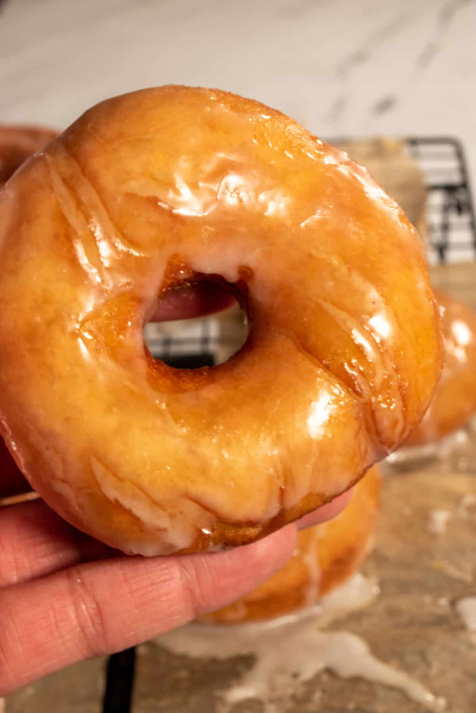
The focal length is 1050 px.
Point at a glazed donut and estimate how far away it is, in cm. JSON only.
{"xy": [315, 561], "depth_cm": 30.6}
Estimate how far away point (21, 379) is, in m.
0.23
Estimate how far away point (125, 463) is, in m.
0.23
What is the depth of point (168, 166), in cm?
22.8
